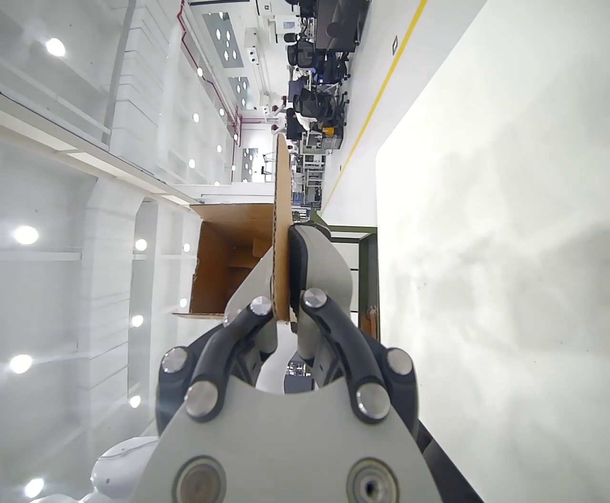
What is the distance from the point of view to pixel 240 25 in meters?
5.02

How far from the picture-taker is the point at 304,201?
5338 millimetres

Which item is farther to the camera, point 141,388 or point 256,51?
point 256,51

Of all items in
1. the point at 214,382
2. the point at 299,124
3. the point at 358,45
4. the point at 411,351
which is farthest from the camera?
the point at 299,124

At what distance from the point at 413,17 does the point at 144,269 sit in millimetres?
5036

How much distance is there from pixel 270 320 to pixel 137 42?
5.75 meters

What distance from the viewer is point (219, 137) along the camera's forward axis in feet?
20.01

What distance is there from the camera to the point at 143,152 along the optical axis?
13.122ft

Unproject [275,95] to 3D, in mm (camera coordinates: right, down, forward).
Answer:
(-655, -3835, 6033)

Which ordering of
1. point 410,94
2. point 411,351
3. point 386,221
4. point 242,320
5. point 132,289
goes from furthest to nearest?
point 132,289 → point 410,94 → point 386,221 → point 411,351 → point 242,320

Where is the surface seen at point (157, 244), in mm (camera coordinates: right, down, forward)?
(-2752, 113, 4347)

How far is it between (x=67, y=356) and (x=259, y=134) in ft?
19.88

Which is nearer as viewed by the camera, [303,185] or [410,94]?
[410,94]

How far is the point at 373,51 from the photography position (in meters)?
2.30

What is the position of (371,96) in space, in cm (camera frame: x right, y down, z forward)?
(76.2, -150.9, 237.9)

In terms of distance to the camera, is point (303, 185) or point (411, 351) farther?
point (303, 185)

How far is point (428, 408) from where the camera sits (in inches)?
14.31

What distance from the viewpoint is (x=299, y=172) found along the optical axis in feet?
16.05

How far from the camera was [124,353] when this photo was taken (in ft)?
11.87

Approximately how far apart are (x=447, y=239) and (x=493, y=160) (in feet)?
0.41

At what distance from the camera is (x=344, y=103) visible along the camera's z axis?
340.8cm

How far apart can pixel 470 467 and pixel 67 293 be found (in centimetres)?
451.3

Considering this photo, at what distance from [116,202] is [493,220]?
485.9 cm
